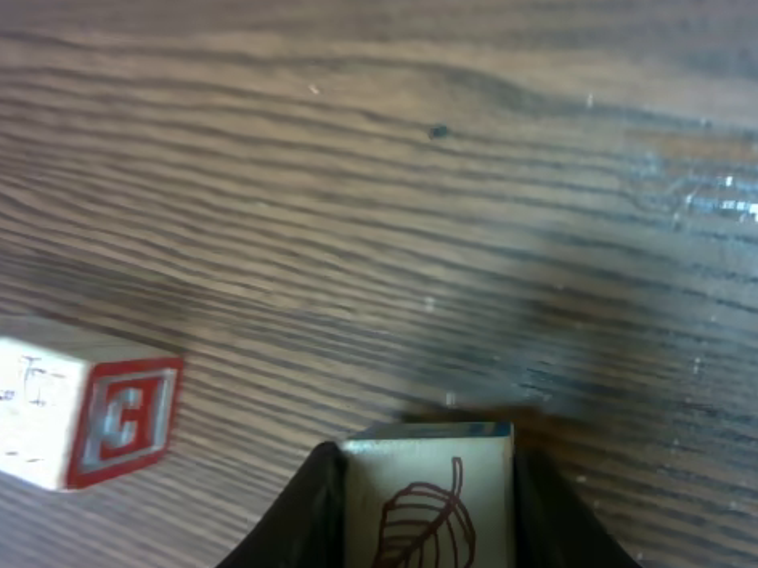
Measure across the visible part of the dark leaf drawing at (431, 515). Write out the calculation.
Physical size ≈ 1.4 cm
Endpoints: (381, 515), (468, 515)
Size in the image = 468 − 381 = 87 px
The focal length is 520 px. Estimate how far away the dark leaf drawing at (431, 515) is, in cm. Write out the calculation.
Depth = focal length × physical size / size in the image = 520 × 1.4 / 87 = 8.4 cm
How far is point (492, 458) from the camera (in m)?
0.084
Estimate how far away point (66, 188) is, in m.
0.161
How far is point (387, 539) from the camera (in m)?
0.084
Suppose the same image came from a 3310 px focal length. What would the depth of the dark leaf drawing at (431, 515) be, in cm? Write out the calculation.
Depth = focal length × physical size / size in the image = 3310 × 1.4 / 87 = 53.3 cm
